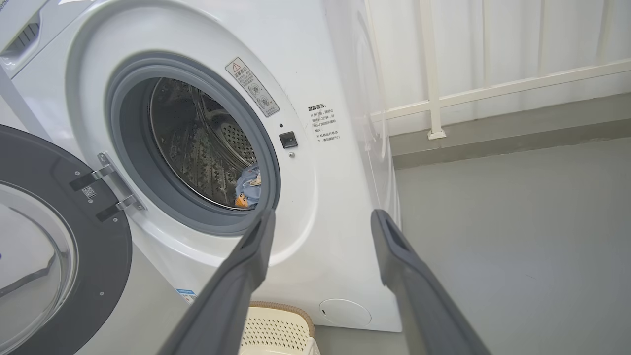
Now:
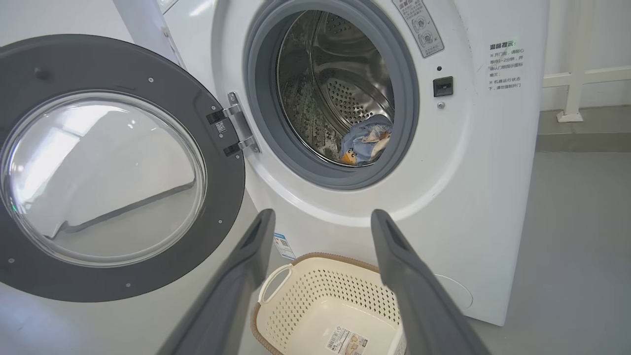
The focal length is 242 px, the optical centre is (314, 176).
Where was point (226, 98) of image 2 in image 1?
[96, 159]
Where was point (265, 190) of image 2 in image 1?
[158, 246]
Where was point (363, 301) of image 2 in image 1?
[276, 341]
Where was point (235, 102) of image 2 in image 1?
[107, 163]
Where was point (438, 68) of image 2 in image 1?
[280, 125]
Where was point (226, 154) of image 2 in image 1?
[100, 219]
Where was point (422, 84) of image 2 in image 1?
[272, 138]
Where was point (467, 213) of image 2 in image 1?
[337, 243]
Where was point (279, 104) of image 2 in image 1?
[161, 158]
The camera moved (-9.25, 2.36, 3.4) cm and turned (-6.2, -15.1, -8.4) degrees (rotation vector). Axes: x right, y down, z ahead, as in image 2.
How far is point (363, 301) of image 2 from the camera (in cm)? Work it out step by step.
Same point in image 1: (276, 341)
Lens distortion: small
With the camera's turn undone = (276, 341) rotated by (6.2, 15.1, 8.4) degrees = (320, 301)
Parallax in x = 320 - 363 = -43 px
Pixels from centre = 320 - 314 = 6 px
Depth = (focal length * move right - pixels from centre * move ahead) / parallax = (242 * (-9.25) - 6 * 3.4) / (-43) = (-2238.5 - 20.4) / (-43) = -2258.9 / (-43) = 52.5 cm
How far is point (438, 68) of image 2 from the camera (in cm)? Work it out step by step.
Same point in image 1: (280, 125)
Lens distortion: small
With the camera's turn undone = (280, 125) rotated by (6.2, 15.1, 8.4) degrees = (354, 97)
Parallax in x = 354 - 438 = -84 px
Pixels from centre = 354 - 314 = 40 px
Depth = (focal length * move right - pixels from centre * move ahead) / parallax = (242 * (-9.25) - 40 * 3.4) / (-84) = (-2238.5 - 136) / (-84) = -2374.5 / (-84) = 28.3 cm
